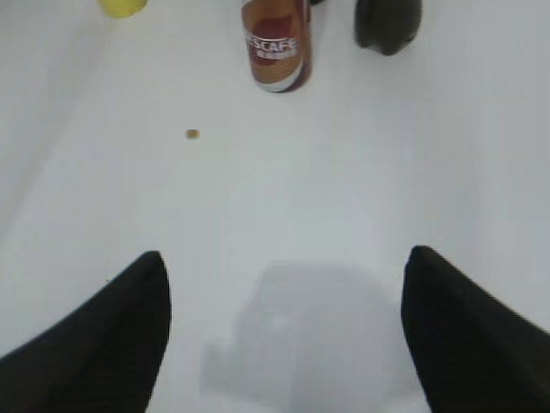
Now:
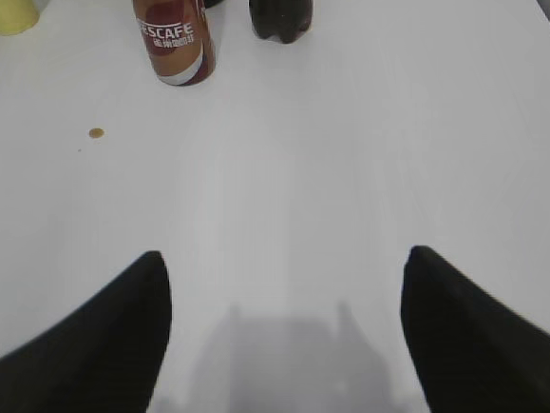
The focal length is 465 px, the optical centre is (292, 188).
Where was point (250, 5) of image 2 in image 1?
[356, 12]
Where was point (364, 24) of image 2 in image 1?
[479, 34]
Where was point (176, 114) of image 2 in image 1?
[269, 125]
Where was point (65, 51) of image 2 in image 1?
[169, 41]
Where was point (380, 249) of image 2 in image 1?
hidden
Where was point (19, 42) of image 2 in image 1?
[127, 25]
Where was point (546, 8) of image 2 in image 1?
out of view
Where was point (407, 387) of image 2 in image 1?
out of view
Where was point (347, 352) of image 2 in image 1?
out of view
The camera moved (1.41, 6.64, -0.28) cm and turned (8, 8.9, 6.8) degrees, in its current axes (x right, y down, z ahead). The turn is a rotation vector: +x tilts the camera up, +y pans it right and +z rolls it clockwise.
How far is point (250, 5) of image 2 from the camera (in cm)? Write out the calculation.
Same point in image 1: (356, 12)
Lens distortion: small
Corrected for the turn = (356, 12) rotated by (-8, -8.9, -6.8) degrees = (266, 82)
Parallax in y = 82 - 5 = 77 px
Pixels from centre = 82 - 188 = -106 px
Depth = (focal length * move down - pixels from centre * move ahead) / parallax = (465 * 6.64 - (-106) * (-0.28)) / 77 = (3087.6 - 29.68) / 77 = 3057.92 / 77 = 39.7 cm
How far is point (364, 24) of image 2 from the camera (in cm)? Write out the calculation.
Same point in image 1: (479, 34)
Lens distortion: small
Corrected for the turn = (479, 34) rotated by (-8, -8.9, -6.8) degrees = (380, 93)
Parallax in y = 93 - 24 = 69 px
Pixels from centre = 93 - 188 = -95 px
Depth = (focal length * move down - pixels from centre * move ahead) / parallax = (465 * 6.64 - (-95) * (-0.28)) / 69 = (3087.6 - 26.6) / 69 = 3061 / 69 = 44.4 cm
